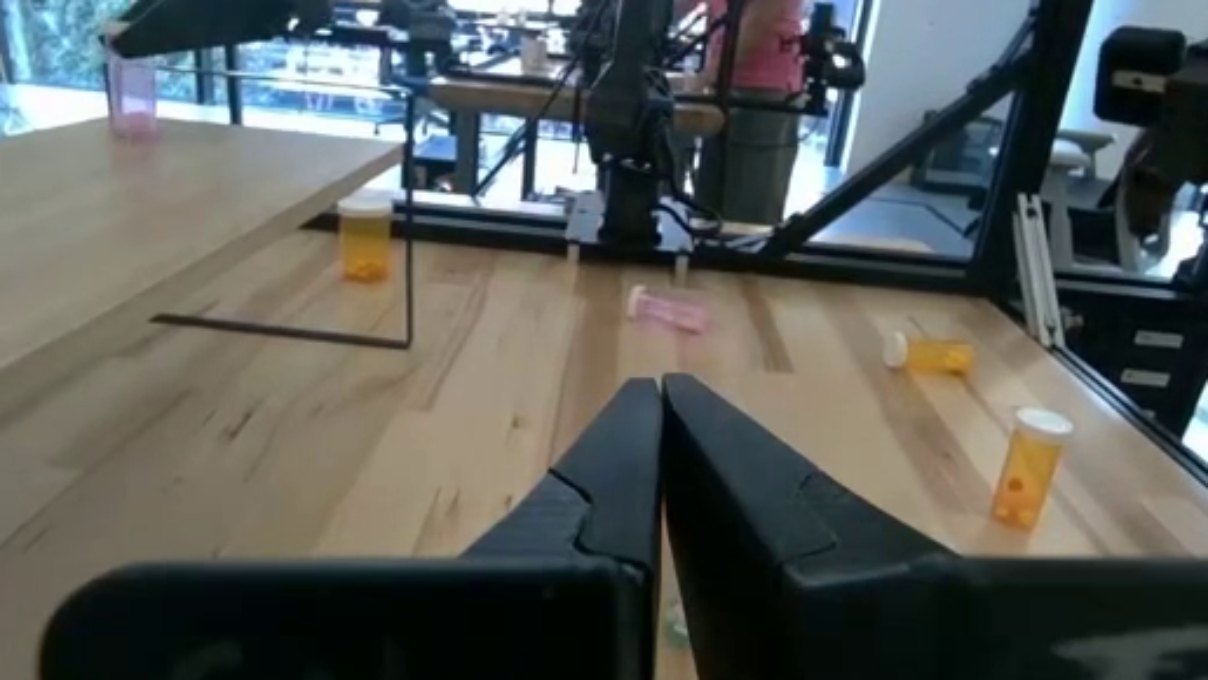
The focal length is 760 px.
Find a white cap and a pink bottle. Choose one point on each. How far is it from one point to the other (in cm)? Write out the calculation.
White cap: at (1044, 425), depth ≈ 38.4 cm
Pink bottle: at (655, 308), depth ≈ 64.5 cm
Gap in the image plane ≈ 18.2 cm
Depth gap = 64.5 - 38.4 = 26.1 cm
Straight-line distance = √(gap in the image plane² + depth gap²) = √(18.2² + 26.1²) = 31.8 cm
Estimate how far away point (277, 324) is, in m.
0.56
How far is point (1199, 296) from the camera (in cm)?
73.8
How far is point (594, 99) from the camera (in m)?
0.72
